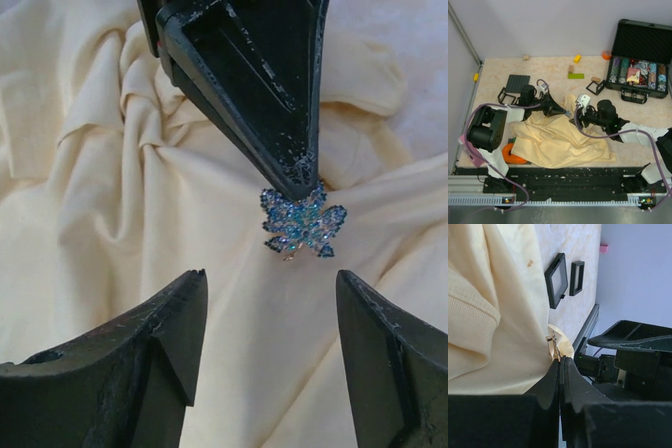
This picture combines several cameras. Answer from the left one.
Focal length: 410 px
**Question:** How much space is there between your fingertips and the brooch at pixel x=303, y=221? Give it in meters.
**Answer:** Estimated at 0.035 m.

